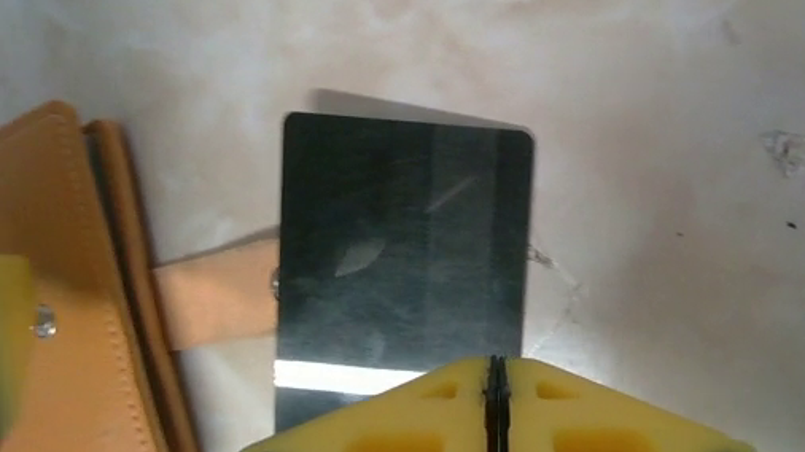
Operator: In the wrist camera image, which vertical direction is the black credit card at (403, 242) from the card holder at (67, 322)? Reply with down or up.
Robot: up
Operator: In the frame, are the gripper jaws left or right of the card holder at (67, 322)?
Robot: right
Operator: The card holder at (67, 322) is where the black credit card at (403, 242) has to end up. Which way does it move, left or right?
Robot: left
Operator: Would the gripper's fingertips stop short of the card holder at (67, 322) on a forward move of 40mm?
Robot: yes
